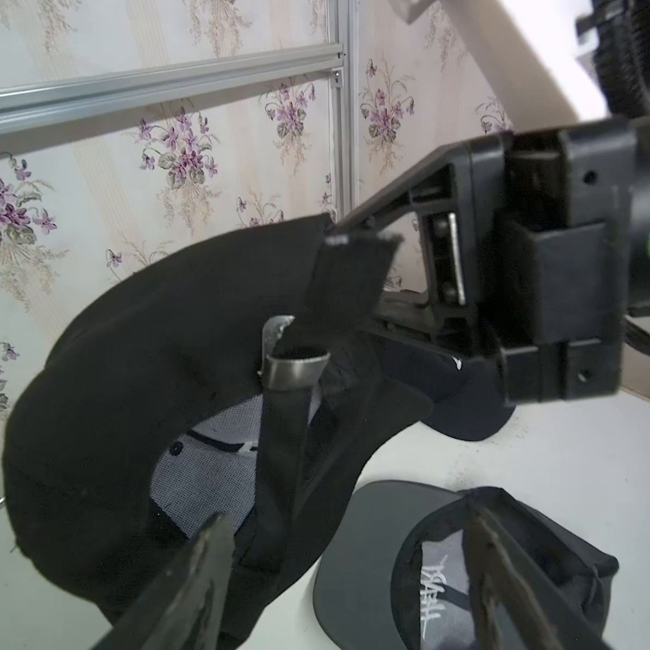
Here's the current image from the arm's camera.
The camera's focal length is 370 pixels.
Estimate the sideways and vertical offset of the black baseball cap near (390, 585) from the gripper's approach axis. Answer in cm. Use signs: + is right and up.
4.1, -30.2
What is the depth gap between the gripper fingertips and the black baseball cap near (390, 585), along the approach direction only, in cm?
15.3
